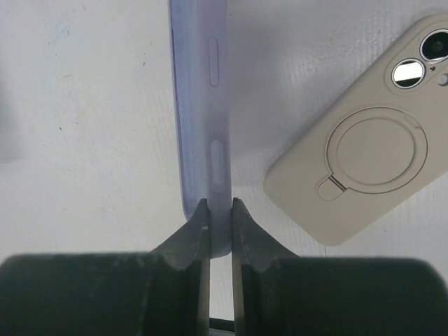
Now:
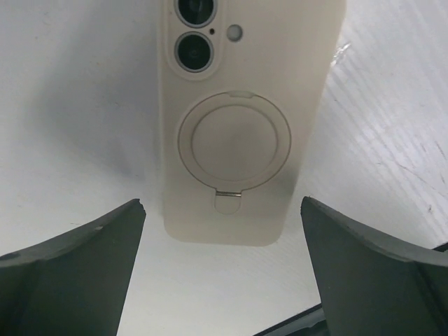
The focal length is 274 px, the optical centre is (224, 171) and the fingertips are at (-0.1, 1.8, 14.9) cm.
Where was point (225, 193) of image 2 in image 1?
[336, 181]
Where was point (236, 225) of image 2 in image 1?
[319, 211]
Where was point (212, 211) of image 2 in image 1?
[313, 188]
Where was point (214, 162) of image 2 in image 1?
[350, 153]
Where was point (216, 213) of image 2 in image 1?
[314, 191]
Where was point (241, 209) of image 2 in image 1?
[335, 202]
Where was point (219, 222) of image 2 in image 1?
[309, 200]
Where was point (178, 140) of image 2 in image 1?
[343, 121]
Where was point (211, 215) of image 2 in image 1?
[309, 191]
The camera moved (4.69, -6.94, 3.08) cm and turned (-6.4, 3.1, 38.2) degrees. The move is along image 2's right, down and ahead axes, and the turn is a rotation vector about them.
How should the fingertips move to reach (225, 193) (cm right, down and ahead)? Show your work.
Match in image 1: (336, 181)
Lens distortion: small
With the camera's turn undone = (336, 181) rotated by (6.4, -3.1, -38.2) degrees = (294, 86)
Shift in y = 86 - 193 = -107 px
Pixels from centre = 86 - 171 = -85 px
Depth = (focal length * move down - pixels from centre * move ahead) / shift = (274 * (-6.94) - (-85) * 3.08) / (-107) = (-1901.56 - (-261.8)) / (-107) = -1639.76 / (-107) = 15.3 cm
Right of the camera = (x - centre x) * depth / focal length = (225 - 224) * 15.3 / 274 = 0.1 cm
Down from the camera = (y - centre y) * depth / focal length = (193 - 171) * 15.3 / 274 = 1.2 cm
Offset = (right, down, depth) - fingertips = (0.1, 1.2, 15.3) - (-0.1, 1.8, 14.9) = (0.2, -0.6, 0.4) cm
Between the fingers? maybe
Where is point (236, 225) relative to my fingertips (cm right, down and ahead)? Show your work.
Match in image 1: (319, 211)
Lens distortion: small
With the camera's turn undone = (319, 211) rotated by (6.4, -3.1, -38.2) degrees = (298, 121)
Shift in y = 121 - 225 = -104 px
Pixels from centre = 121 - 171 = -50 px
Depth = (focal length * move down - pixels from centre * move ahead) / shift = (274 * (-6.94) - (-50) * 3.08) / (-104) = (-1901.56 - (-154)) / (-104) = -1747.56 / (-104) = 16.8 cm
Right of the camera = (x - centre x) * depth / focal length = (236 - 224) * 16.8 / 274 = 0.7 cm
Down from the camera = (y - centre y) * depth / focal length = (225 - 171) * 16.8 / 274 = 3.3 cm
Offset = (right, down, depth) - fingertips = (0.7, 3.3, 16.8) - (-0.1, 1.8, 14.9) = (0.8, 1.5, 1.9) cm
Between the fingers? no
